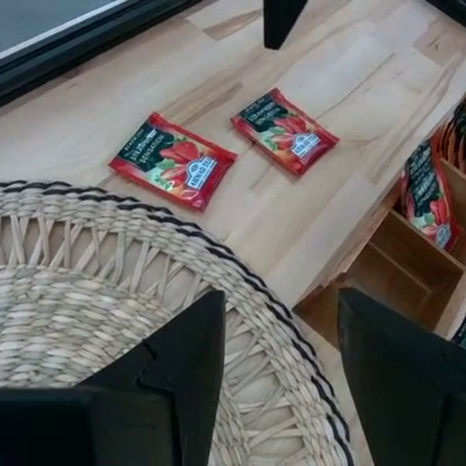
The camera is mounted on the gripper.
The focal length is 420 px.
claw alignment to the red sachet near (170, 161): left: 3 inches, then up: 0 inches
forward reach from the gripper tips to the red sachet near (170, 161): 8 inches
